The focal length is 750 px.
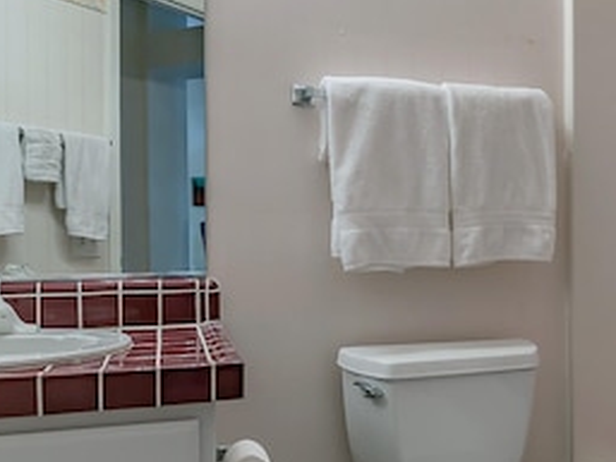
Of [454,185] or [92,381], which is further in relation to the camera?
[454,185]

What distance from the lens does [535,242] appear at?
5.78 feet

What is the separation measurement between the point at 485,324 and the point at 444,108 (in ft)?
1.82

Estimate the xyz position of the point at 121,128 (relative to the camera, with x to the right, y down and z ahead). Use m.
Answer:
(-0.38, -0.22, 1.74)

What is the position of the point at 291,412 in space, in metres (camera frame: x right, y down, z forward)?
(-0.03, 0.43, 1.79)

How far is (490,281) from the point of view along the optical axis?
1871mm

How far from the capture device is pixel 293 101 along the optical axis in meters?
1.79

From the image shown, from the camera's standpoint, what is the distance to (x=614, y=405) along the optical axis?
1.89m

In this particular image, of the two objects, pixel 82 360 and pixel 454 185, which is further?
pixel 454 185

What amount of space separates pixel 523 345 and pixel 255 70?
89cm

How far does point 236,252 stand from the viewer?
1773mm

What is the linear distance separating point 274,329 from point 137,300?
1.00ft

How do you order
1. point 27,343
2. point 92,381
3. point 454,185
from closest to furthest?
1. point 92,381
2. point 27,343
3. point 454,185

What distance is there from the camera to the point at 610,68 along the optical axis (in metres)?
1.91

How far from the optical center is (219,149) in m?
1.77

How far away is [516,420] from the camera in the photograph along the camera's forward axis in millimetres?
1660

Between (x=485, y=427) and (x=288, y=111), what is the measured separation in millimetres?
861

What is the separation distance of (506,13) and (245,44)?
2.20ft

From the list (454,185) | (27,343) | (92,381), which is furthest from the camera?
(454,185)

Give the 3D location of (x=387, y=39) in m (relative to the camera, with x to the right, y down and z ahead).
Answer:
(0.20, -0.47, 1.84)

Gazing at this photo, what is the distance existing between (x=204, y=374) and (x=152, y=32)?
95 centimetres

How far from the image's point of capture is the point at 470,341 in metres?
1.82
